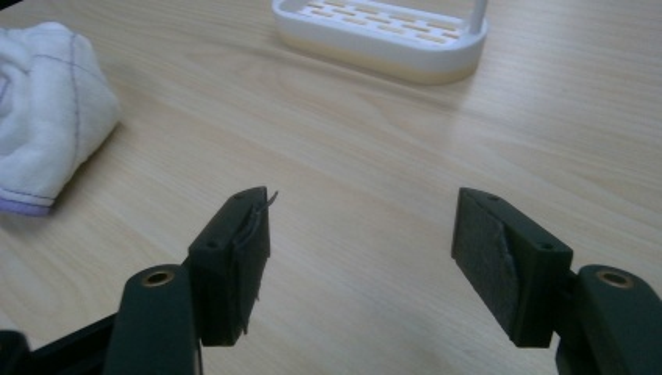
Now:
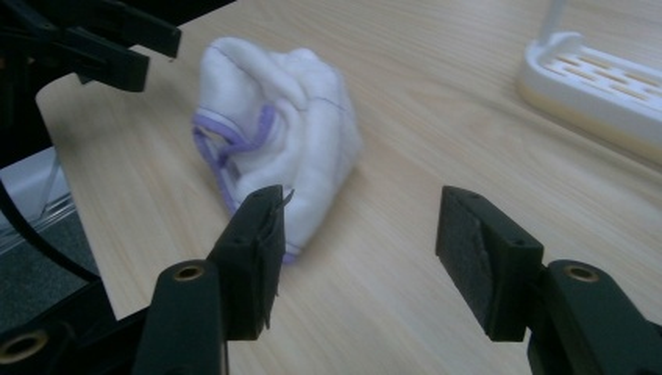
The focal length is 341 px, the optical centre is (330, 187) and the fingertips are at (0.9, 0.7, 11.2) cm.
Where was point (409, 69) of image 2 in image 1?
[189, 36]
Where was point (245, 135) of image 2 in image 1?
out of view
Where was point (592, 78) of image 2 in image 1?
[330, 15]
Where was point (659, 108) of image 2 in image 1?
[374, 29]
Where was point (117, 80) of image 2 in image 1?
out of view
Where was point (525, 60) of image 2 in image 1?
[272, 8]
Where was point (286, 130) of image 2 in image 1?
[11, 92]
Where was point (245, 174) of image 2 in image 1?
out of view
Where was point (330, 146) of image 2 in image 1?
[61, 98]
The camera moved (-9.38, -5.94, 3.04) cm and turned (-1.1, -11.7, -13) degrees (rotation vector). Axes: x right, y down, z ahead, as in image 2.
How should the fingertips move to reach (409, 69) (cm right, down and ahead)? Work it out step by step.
Same point in image 1: (189, 36)
Lens distortion: small
Corrected for the turn = (189, 36) rotated by (1.1, 11.7, 13) degrees = (300, 17)
Parallax in x = 300 - 409 = -109 px
Pixels from centre = 300 - 330 = -30 px
Depth = (focal length * move right - pixels from centre * move ahead) / parallax = (341 * (-9.38) - (-30) * 3.04) / (-109) = (-3198.58 - (-91.2)) / (-109) = -3107.38 / (-109) = 28.5 cm
Right of the camera = (x - centre x) * depth / focal length = (409 - 330) * 28.5 / 341 = 6.6 cm
Down from the camera = (y - centre y) * depth / focal length = (69 - 187) * 28.5 / 341 = -9.9 cm
Offset = (right, down, depth) - fingertips = (6.6, -9.9, 28.5) - (0.9, 0.7, 11.2) = (5.7, -10.6, 17.3) cm
Between the fingers? no
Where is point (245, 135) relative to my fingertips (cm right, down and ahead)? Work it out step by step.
Same point in image 1: out of view, so can't triangulate
Depth ≈ 18.6 cm
Right of the camera = (x - centre x) * depth / focal length = (245 - 330) * 18.6 / 341 = -4.6 cm
Down from the camera = (y - centre y) * depth / focal length = (135 - 187) * 18.6 / 341 = -2.8 cm
Offset = (right, down, depth) - fingertips = (-4.6, -2.8, 18.6) - (0.9, 0.7, 11.2) = (-5.5, -3.5, 7.4) cm
Between the fingers? no
